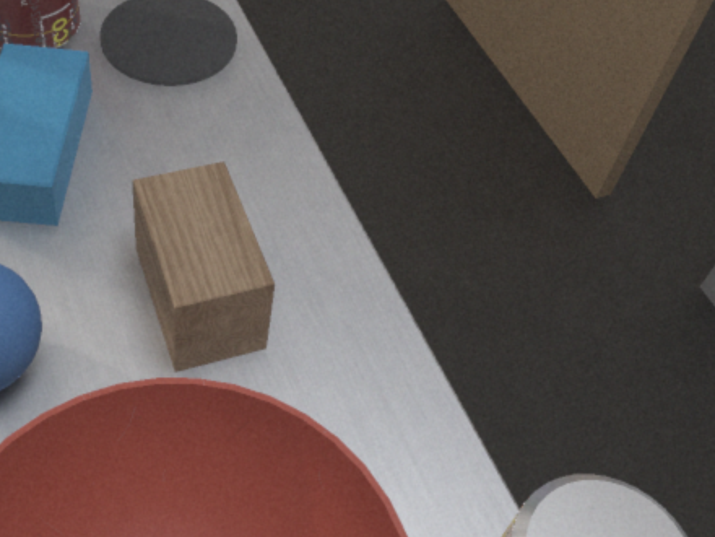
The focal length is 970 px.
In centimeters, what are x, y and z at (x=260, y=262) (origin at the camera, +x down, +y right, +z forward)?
(-0.3, -4.7, 46.7)

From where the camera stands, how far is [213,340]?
482mm

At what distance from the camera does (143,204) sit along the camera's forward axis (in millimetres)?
478

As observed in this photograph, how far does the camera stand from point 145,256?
0.503 metres

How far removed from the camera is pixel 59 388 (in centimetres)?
47.8

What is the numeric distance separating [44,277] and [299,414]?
186mm

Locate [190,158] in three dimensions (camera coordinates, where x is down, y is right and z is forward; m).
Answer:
(-0.067, -0.102, 0.581)

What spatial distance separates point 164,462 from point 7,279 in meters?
0.113

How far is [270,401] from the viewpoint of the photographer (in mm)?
416

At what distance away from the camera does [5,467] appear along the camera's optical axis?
0.390m

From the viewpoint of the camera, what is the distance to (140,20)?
64.3cm

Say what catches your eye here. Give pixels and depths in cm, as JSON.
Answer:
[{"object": "block", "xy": [202, 266], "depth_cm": 46.1}]

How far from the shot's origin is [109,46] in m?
0.623
